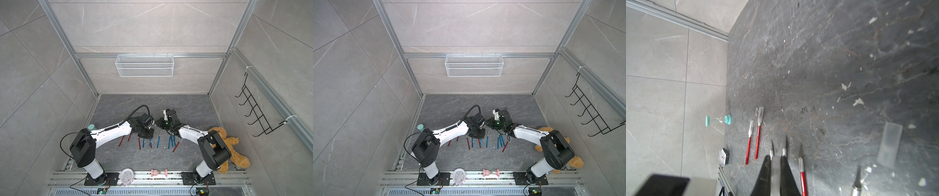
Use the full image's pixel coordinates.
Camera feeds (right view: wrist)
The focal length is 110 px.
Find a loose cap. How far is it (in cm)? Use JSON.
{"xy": [889, 144], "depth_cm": 11.4}
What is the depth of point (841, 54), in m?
0.15
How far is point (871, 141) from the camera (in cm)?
12.5
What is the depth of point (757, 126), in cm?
32.5
